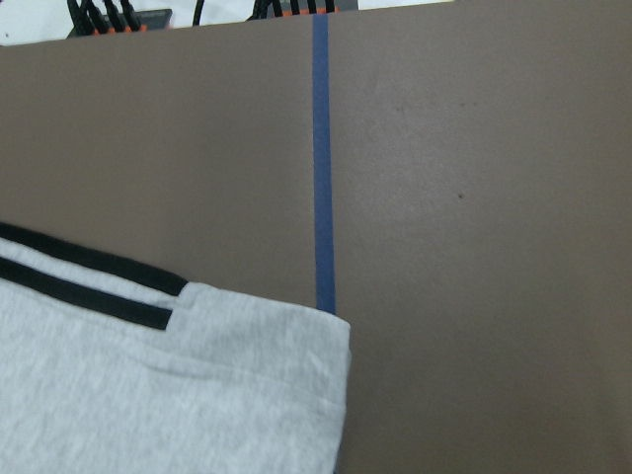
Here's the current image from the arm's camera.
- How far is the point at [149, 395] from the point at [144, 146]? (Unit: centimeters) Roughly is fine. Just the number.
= 15
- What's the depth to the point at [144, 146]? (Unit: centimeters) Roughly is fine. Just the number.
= 28
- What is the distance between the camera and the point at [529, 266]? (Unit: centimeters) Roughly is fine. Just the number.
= 24
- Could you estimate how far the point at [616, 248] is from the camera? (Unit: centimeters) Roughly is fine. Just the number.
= 23
